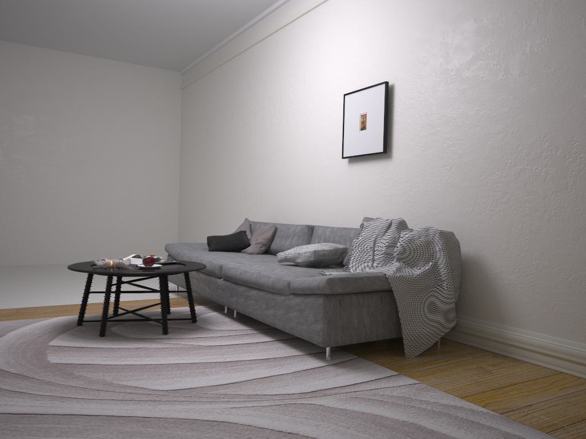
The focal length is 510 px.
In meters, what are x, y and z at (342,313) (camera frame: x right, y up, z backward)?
(0.16, -0.53, -2.85)

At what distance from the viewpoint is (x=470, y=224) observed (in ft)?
11.1

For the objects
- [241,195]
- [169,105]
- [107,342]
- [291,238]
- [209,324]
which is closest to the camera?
[107,342]

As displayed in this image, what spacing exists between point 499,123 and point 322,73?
7.25ft

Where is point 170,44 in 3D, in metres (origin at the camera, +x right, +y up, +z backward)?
(-2.02, 2.49, -7.18)

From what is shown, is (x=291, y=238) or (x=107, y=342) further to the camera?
(x=291, y=238)

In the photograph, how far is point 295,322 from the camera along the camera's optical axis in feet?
9.94

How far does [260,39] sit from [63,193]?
3.96 meters

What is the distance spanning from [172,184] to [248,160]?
275cm

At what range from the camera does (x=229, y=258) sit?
14.2 ft

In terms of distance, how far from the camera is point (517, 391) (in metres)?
2.47

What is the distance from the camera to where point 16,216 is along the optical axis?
737 centimetres

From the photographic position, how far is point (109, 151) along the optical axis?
8.03 m

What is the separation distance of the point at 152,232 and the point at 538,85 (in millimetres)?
6825

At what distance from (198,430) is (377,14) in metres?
3.57

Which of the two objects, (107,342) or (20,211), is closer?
(107,342)

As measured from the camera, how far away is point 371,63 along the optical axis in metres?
4.31

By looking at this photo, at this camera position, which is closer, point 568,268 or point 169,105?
point 568,268

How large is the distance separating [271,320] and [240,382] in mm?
838

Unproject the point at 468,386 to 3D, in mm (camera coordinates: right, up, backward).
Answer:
(776, -831, -2536)

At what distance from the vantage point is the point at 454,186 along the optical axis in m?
3.51

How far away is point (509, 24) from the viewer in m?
3.16

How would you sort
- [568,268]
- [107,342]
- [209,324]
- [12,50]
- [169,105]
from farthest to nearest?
[169,105]
[12,50]
[209,324]
[107,342]
[568,268]
